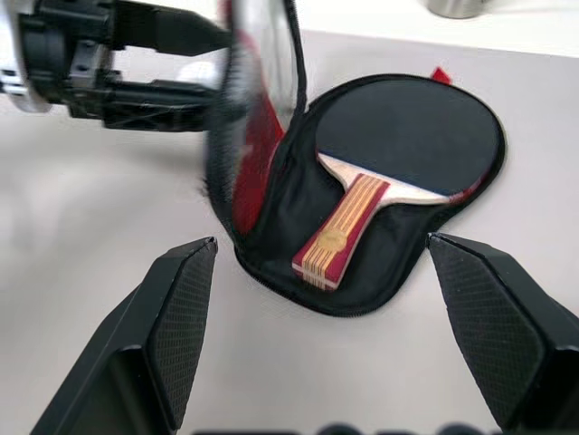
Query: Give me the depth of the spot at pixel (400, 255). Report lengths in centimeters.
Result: Around 24.7 centimeters
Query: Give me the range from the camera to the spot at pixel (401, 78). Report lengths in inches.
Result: Around 14.6 inches
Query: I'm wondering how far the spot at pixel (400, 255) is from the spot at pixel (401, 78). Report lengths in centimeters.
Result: Around 21.6 centimeters
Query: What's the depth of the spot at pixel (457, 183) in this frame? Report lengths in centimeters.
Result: Around 27.8 centimeters
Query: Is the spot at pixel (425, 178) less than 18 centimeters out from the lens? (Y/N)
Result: N
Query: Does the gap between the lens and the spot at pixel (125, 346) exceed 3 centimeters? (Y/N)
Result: Y
